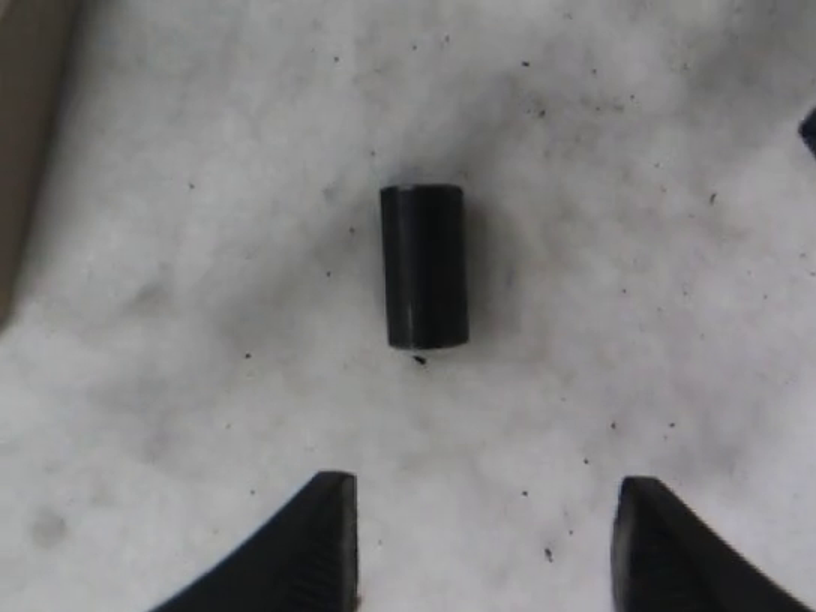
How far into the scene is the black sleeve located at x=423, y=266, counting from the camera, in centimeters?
~14.6 cm
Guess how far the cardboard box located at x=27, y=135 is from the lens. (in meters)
~0.148 m
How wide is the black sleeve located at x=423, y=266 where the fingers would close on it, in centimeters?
~1.6 cm
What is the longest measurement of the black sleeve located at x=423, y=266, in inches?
~1.3 in
